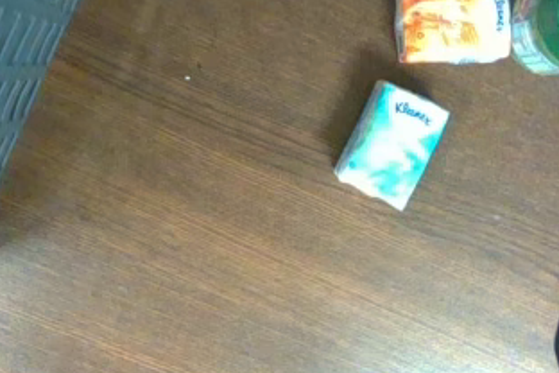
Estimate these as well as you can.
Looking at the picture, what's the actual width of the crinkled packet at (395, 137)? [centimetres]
5.2 cm

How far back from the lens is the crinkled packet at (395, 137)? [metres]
0.390 m

